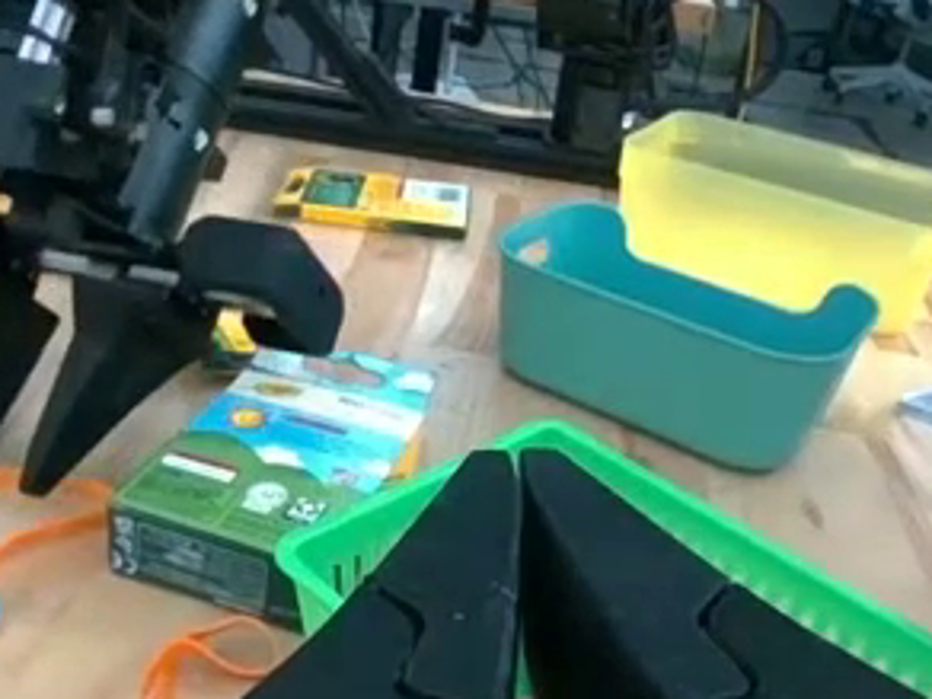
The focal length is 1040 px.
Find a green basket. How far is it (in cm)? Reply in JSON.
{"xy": [333, 550], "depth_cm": 27.0}
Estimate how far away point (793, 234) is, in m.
0.574
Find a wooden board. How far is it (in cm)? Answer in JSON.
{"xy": [885, 502], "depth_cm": 41.9}
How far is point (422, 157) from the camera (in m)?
0.755
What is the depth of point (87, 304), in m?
0.347
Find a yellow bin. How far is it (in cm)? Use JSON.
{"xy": [774, 212], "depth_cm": 57.6}
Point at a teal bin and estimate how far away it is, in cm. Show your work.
Pixel: (716, 368)
Edge pixels: (505, 281), (835, 390)
Size in the image = √((835 - 505)² + (390 - 281)²) = 348 px
True size ≈ 14.2 cm
Distance from the camera = focal length × true size / size in the image = 1040 × 14.2 / 348 = 42.4 cm
